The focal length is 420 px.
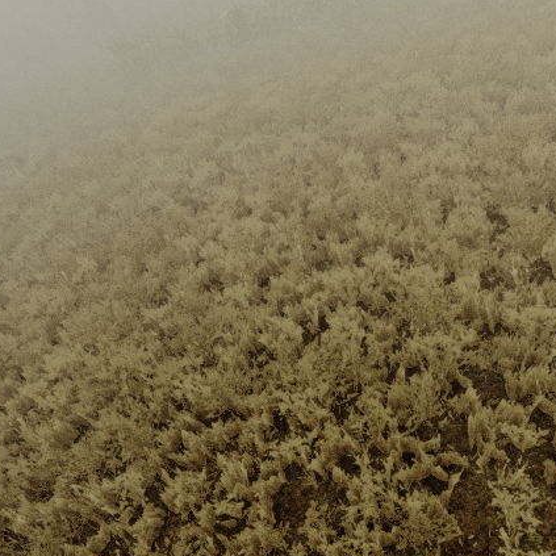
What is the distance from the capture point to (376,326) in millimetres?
4822

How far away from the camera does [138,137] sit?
47.5 ft

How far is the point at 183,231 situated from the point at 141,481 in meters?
5.11

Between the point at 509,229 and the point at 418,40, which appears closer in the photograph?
the point at 509,229

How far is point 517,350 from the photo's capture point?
4.02 meters

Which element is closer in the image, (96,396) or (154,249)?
(96,396)

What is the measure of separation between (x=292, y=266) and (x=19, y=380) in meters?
4.45

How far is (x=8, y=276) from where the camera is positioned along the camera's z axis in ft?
28.9

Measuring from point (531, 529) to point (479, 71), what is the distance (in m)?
9.63

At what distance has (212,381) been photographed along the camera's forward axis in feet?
15.1

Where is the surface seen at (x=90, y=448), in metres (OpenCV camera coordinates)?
(-2.08, 1.92, 4.59)

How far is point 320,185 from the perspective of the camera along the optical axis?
7.80m

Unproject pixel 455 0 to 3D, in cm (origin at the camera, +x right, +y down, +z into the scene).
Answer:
(589, -894, 1485)

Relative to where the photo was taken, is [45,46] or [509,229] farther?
[45,46]

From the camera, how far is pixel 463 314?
15.4ft

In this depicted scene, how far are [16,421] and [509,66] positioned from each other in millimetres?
11407

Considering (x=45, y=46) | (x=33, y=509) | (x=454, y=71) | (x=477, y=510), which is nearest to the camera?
(x=477, y=510)

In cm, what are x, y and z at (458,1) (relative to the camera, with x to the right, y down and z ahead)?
(591, -881, 1469)

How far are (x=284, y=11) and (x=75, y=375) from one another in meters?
21.5

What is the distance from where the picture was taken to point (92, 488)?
4234 millimetres

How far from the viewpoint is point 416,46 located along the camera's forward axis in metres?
12.7

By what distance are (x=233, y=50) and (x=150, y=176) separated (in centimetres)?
1486

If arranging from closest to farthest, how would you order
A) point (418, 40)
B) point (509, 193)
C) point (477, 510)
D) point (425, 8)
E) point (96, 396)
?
point (477, 510)
point (96, 396)
point (509, 193)
point (418, 40)
point (425, 8)
